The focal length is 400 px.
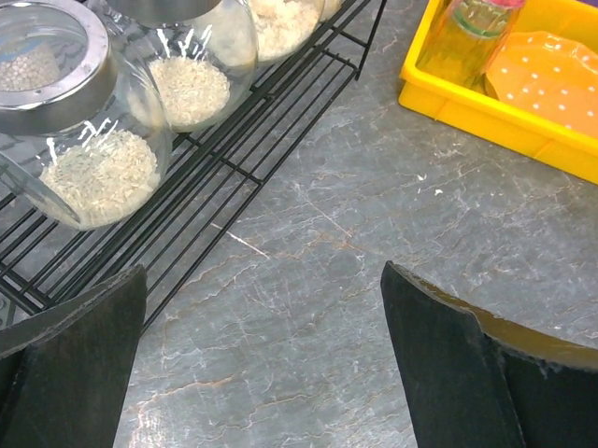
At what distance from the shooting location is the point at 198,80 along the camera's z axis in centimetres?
23.1

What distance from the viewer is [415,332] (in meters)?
0.119

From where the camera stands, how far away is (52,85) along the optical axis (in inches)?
6.02

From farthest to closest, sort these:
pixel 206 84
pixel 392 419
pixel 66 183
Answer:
pixel 392 419, pixel 206 84, pixel 66 183

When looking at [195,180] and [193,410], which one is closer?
[193,410]

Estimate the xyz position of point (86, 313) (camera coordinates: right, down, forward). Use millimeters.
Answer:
(-53, 22, 95)

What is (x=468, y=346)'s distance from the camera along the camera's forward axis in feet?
0.294

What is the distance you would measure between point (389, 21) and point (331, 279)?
1.308 feet

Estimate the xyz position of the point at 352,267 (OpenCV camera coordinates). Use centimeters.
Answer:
(5.3, 4.4, 40.9)

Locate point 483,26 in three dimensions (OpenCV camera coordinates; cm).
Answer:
(20.0, -21.5, 44.9)

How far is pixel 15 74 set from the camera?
0.514 ft

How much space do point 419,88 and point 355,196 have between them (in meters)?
0.151

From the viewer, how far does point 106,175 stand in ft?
0.626

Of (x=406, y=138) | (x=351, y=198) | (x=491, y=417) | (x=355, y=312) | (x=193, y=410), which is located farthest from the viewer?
(x=406, y=138)

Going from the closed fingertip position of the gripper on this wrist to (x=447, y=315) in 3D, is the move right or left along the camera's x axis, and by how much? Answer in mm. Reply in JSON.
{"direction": "right", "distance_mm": 49}

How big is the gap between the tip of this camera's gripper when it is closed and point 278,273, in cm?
24.6

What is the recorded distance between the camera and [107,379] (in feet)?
0.351

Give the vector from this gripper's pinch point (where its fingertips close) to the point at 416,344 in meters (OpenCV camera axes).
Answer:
(0.047, 0.016, -0.029)

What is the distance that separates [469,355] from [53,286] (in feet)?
1.184

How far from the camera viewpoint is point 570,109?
0.535 meters

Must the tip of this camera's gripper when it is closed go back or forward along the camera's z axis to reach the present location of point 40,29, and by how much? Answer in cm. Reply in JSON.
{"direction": "forward", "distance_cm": 1.8}

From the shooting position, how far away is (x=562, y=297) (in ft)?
1.418

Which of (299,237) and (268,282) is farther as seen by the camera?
(299,237)

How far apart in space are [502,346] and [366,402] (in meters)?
0.307

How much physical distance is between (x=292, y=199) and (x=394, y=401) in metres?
0.217

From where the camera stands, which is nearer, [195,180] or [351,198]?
[195,180]

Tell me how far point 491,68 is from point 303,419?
0.492 metres
